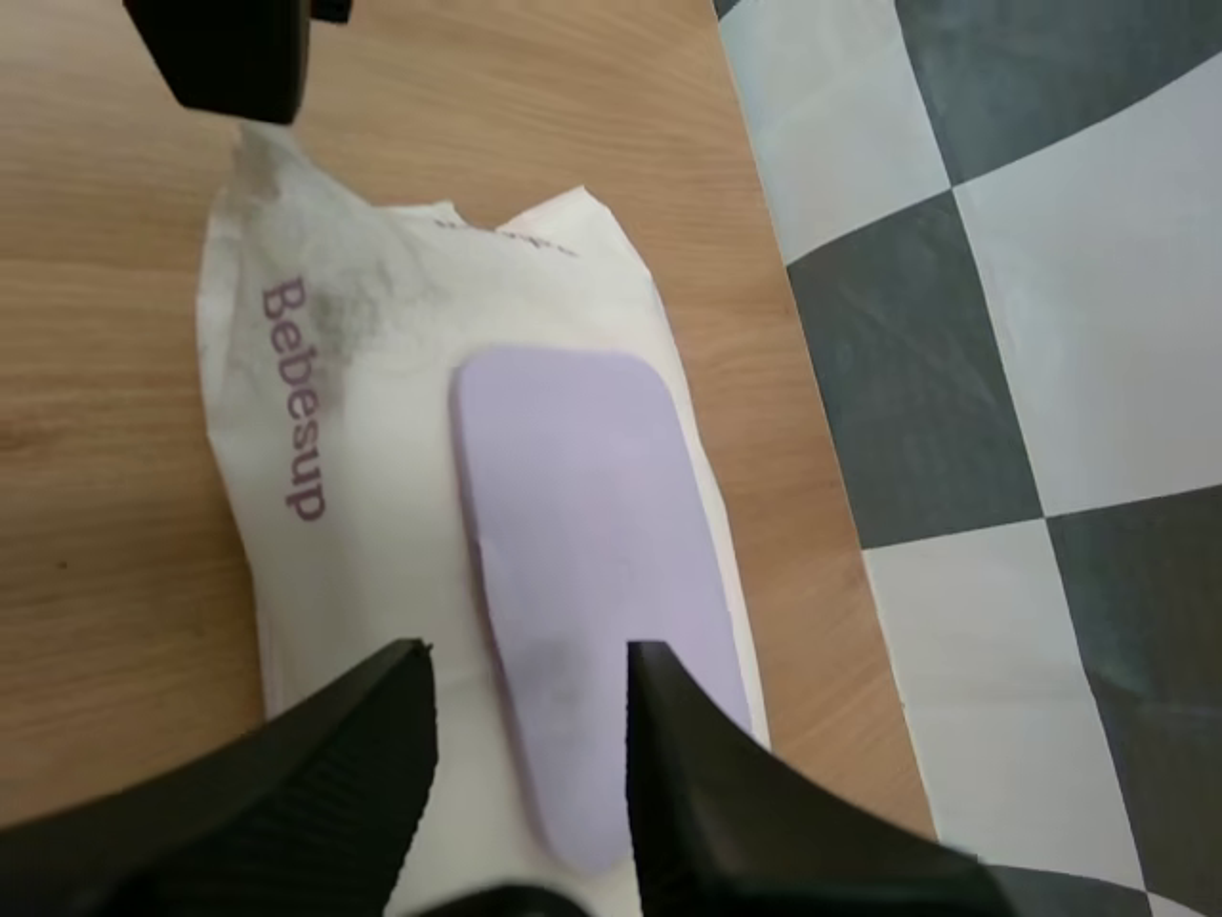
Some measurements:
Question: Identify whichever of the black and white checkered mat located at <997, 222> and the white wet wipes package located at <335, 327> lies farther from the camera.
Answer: The black and white checkered mat is deeper.

